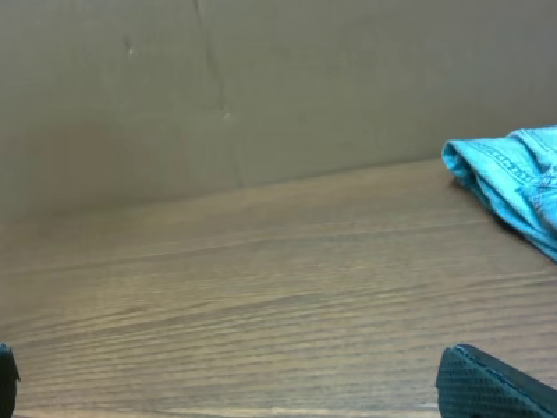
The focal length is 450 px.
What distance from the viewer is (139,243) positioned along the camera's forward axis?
22.09 inches

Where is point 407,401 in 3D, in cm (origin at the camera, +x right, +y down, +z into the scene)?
(8.1, 12.3, 29.9)

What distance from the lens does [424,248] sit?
442mm

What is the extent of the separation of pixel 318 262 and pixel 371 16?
0.293 metres

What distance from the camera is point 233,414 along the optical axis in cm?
31.0

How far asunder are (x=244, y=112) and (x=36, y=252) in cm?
34.6

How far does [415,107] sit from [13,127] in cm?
55.6

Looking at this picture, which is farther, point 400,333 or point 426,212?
point 426,212

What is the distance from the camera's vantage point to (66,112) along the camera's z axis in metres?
0.598

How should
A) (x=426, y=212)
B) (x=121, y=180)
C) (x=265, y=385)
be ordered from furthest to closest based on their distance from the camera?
(x=121, y=180), (x=426, y=212), (x=265, y=385)

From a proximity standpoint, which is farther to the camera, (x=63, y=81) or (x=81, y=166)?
(x=81, y=166)

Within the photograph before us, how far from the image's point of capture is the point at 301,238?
498 millimetres

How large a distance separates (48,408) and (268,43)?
44.8 centimetres

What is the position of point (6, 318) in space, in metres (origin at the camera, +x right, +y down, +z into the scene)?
(-0.298, 0.120, 0.463)

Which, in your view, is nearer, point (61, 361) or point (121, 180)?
point (61, 361)

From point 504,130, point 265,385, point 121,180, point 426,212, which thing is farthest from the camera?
point 121,180

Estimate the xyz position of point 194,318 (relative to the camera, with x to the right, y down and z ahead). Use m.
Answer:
(-0.078, 0.100, 0.409)

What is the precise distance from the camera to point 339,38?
1.781 feet

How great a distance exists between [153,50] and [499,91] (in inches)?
16.78

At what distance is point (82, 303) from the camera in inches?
18.28

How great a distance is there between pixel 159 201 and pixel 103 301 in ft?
0.772

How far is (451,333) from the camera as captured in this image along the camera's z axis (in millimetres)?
344

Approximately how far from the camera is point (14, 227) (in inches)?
27.08
